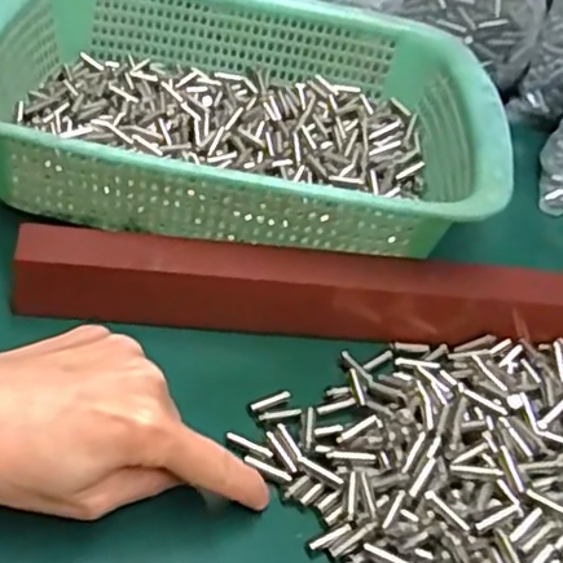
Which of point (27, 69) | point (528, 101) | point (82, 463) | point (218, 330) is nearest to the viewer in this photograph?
point (82, 463)

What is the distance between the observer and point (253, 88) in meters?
0.530

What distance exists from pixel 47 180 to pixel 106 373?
0.144 metres

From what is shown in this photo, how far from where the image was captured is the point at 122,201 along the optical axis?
1.283 ft

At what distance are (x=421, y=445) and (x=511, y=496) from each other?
0.040 meters

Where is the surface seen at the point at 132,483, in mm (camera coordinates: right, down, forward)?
(-56, 75, 290)

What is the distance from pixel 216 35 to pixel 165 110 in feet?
0.278

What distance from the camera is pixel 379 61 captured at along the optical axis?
0.538 m

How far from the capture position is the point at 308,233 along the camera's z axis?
398 mm

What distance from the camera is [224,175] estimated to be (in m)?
0.363

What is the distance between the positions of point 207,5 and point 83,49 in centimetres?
9.3

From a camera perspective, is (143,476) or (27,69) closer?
(143,476)

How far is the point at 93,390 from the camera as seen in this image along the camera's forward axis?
27.6 centimetres

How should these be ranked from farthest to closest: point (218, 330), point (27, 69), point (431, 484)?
point (27, 69) > point (218, 330) > point (431, 484)

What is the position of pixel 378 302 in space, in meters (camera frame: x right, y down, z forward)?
(0.049, 0.010, 0.421)

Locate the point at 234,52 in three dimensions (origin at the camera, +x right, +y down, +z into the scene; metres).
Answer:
(-0.034, -0.162, 0.539)

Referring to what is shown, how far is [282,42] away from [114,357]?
31.8 cm

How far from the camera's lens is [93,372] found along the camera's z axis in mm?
283

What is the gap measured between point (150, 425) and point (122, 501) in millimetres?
39

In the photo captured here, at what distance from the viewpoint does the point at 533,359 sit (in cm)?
41.6

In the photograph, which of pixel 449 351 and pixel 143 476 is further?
pixel 449 351

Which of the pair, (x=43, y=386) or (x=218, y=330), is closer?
(x=43, y=386)

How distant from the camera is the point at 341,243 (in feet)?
1.319
